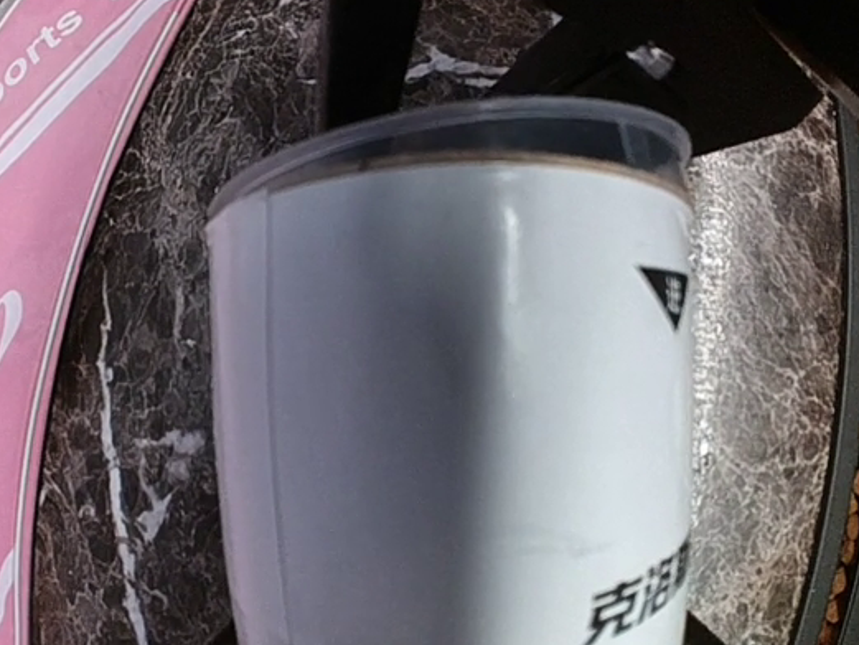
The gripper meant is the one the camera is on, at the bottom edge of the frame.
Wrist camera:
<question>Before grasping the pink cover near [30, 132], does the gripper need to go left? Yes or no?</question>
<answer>Yes.</answer>
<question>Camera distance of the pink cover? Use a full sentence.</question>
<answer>From where the picture was taken, the pink cover is about 181 mm away.</answer>
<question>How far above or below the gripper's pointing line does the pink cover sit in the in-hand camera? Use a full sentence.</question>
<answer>The TCP, moving up or down in the tool frame to center on the pink cover, needs to go 84 mm up.</answer>
